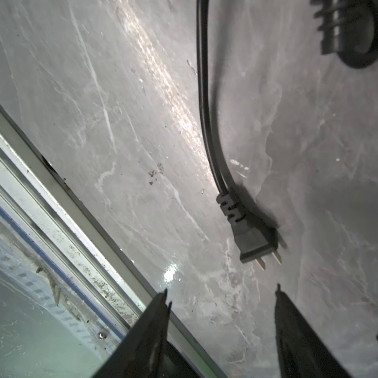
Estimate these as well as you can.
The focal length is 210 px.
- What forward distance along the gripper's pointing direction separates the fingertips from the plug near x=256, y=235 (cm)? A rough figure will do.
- Approximately 4 centimetres.
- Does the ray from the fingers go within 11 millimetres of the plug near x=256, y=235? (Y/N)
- N.
